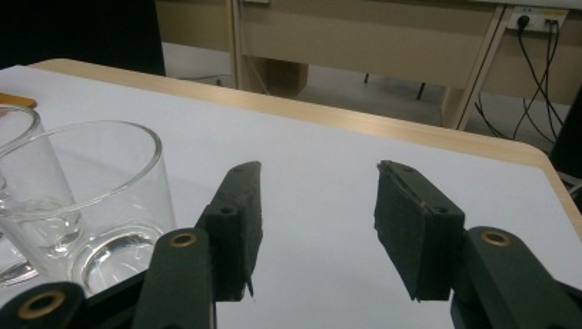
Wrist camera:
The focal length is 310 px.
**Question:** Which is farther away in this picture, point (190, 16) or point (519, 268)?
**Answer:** Point (190, 16)

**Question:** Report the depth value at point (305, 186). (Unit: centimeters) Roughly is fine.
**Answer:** Around 26 centimetres

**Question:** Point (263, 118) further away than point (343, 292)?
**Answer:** Yes

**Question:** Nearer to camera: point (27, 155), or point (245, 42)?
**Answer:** Point (27, 155)

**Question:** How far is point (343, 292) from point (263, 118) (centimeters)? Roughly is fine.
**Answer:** Around 23 centimetres

